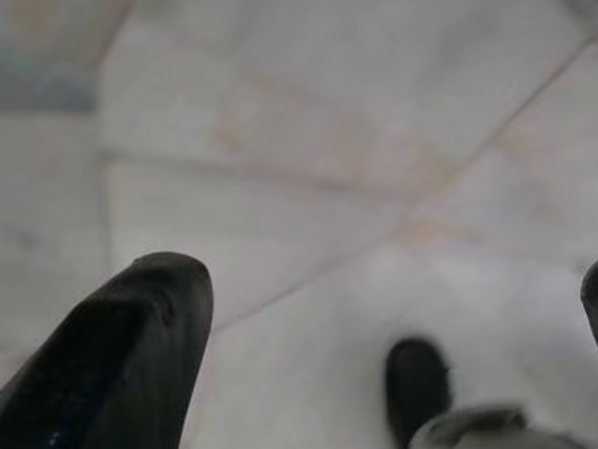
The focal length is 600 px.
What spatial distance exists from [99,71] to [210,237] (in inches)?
8.49

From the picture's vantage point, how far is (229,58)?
66.3 centimetres

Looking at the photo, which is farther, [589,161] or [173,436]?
[589,161]

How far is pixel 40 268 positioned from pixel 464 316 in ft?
1.48

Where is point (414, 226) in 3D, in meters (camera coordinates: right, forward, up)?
(0.124, 0.632, -0.003)

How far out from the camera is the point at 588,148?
625 mm

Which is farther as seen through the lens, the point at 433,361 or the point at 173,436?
the point at 433,361

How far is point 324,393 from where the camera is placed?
0.62 metres

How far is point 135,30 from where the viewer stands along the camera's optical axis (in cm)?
67.6

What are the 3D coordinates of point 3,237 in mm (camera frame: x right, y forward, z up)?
(-309, 665, -14)

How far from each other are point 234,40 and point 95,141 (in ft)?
0.60

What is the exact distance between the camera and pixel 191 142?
2.154 ft

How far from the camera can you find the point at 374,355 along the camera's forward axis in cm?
62.5

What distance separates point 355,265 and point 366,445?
190 mm

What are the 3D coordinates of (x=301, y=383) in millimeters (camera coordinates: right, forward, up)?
(5, 627, -168)

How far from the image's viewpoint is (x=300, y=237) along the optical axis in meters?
0.64

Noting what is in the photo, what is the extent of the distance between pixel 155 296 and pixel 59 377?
0.059ft

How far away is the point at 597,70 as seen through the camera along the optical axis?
0.63m

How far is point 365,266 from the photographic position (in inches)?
24.91

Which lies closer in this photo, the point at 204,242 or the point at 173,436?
the point at 173,436

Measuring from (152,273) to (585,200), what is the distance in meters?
0.63
